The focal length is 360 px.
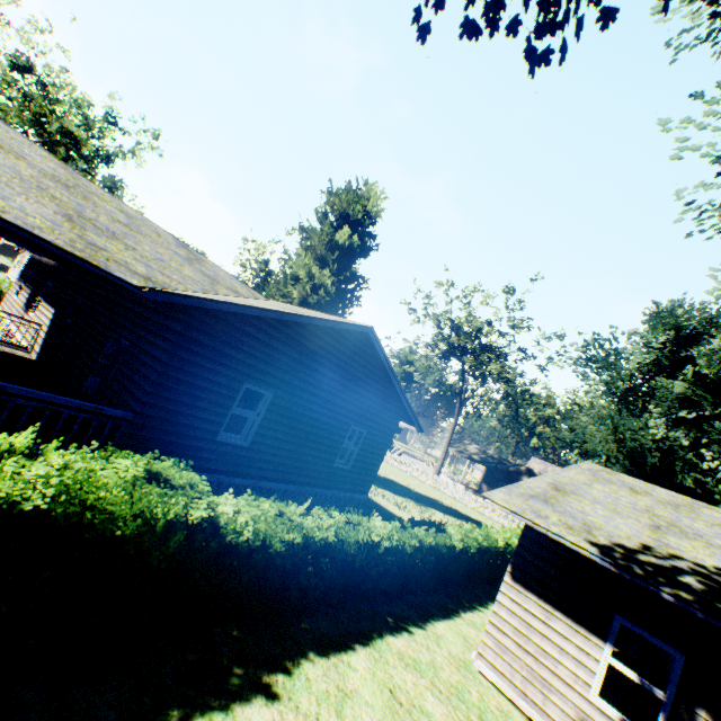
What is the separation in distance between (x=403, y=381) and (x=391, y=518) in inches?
1732

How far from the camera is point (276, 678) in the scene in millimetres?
5418

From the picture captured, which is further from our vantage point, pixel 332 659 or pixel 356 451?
pixel 356 451

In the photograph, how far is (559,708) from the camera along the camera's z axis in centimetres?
700

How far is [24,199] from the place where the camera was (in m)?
5.93

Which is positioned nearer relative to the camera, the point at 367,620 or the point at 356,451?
the point at 367,620

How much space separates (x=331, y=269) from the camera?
25.1 m

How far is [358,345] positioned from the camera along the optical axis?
40.4ft

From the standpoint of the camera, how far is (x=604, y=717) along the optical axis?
21.5 feet

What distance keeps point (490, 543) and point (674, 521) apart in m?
6.75

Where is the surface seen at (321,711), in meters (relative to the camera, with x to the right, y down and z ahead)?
(-0.56, 5.08, 5.21)

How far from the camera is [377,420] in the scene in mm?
14359

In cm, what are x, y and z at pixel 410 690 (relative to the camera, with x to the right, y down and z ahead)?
(90, 594, 650)

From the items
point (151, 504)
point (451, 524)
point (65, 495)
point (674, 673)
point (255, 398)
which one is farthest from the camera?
point (255, 398)

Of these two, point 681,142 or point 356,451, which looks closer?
point 681,142

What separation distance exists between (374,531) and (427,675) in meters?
2.82

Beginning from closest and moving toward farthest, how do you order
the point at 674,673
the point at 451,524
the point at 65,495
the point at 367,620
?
the point at 65,495
the point at 674,673
the point at 367,620
the point at 451,524

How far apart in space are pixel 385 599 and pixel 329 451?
4.76 metres

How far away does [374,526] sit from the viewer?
8.99 m

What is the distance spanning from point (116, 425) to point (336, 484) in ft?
25.5

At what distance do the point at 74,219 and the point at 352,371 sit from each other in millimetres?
8149

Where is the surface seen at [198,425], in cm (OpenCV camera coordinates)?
(-388, 155, 865)

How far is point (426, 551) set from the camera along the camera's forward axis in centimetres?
1016
